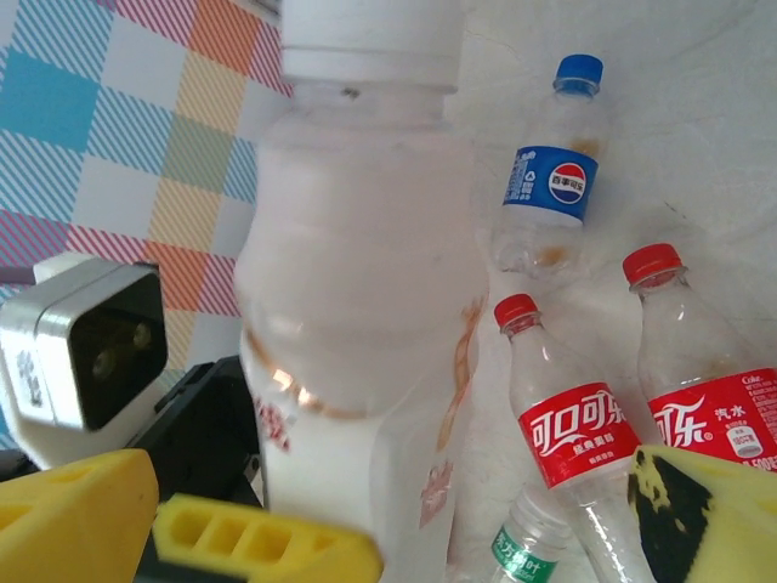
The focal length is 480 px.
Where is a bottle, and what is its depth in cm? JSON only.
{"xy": [580, 440], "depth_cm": 27.2}
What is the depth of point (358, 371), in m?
0.113
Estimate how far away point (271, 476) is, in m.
0.135
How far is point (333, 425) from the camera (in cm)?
11.9
